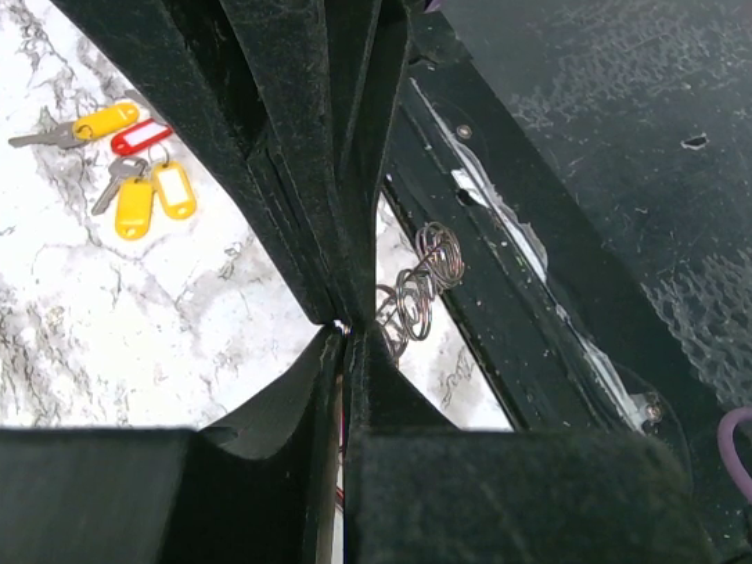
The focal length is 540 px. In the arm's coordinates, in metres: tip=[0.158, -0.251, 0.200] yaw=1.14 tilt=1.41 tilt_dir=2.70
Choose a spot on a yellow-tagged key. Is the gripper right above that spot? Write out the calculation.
Yellow-tagged key: at (168, 176)
Spot straight below the gripper: (348, 335)
Gap right in the image ≈ -0.129 m
Gap up in the image ≈ 0.193 m
Image right, in the arm's axes = (cos(yaw), sin(yaw)) = (cos(1.14), sin(1.14)) = (0.418, 0.909)
Image up, in the arm's axes = (-sin(yaw), cos(yaw)) = (-0.909, 0.418)
Move = gap right × image right + gap up × image up = -0.129 × (0.418, 0.909) + 0.193 × (-0.909, 0.418) = (-0.229, -0.037) m
New position = tip + move = (0.158, -0.251) + (-0.229, -0.037) = (-0.071, -0.288) m
Distance to move = √((-0.229)² + (-0.037)²) = 0.232 m
Lined up (within 0.02 m)? 0.232 ≥ 0.02, so no
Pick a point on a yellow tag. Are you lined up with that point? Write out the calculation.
Yellow tag: at (137, 191)
Spot straight below the gripper: (348, 335)
Gap right in the image ≈ -0.148 m
Gap up in the image ≈ 0.178 m
Image right, in the arm's axes = (cos(yaw), sin(yaw)) = (cos(1.14), sin(1.14)) = (0.418, 0.909)
Image up, in the arm's axes = (-sin(yaw), cos(yaw)) = (-0.909, 0.418)
Move = gap right × image right + gap up × image up = -0.148 × (0.418, 0.909) + 0.178 × (-0.909, 0.418) = (-0.224, -0.060) m
New position = tip + move = (0.158, -0.251) + (-0.224, -0.060) = (-0.066, -0.311) m
Distance to move = √((-0.224)² + (-0.060)²) = 0.232 m
Lined up (within 0.02 m)? 0.232 ≥ 0.02, so no
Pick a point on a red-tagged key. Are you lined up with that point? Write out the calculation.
Red-tagged key: at (150, 132)
Spot straight below the gripper: (348, 335)
Gap right in the image ≈ -0.150 m
Gap up in the image ≈ 0.234 m
Image right, in the arm's axes = (cos(yaw), sin(yaw)) = (cos(1.14), sin(1.14)) = (0.418, 0.909)
Image up, in the arm's axes = (-sin(yaw), cos(yaw)) = (-0.909, 0.418)
Move = gap right × image right + gap up × image up = -0.150 × (0.418, 0.909) + 0.234 × (-0.909, 0.418) = (-0.275, -0.039) m
New position = tip + move = (0.158, -0.251) + (-0.275, -0.039) = (-0.117, -0.290) m
Distance to move = √((-0.275)² + (-0.039)²) = 0.278 m
Lined up (within 0.02 m)? 0.278 ≥ 0.02, so no
